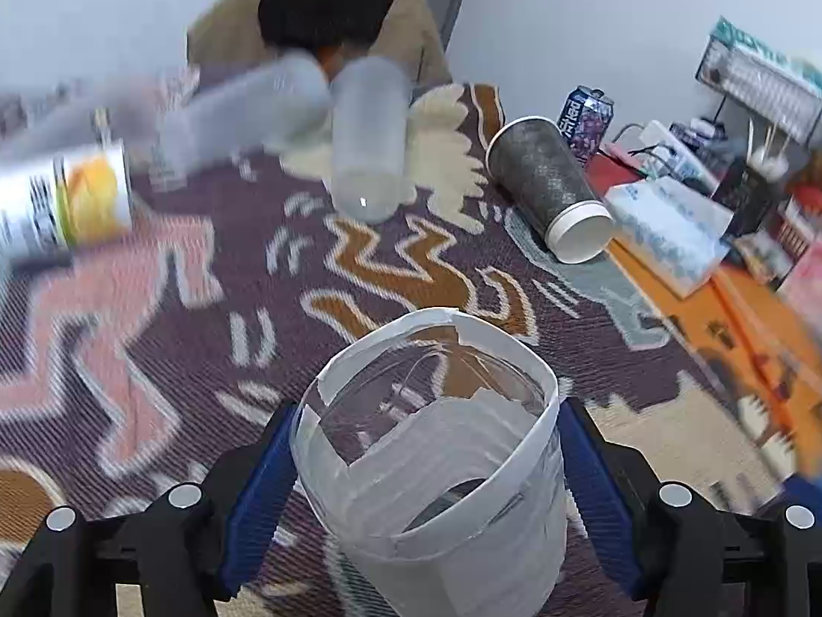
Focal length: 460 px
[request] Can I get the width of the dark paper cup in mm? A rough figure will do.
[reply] 66 millimeters
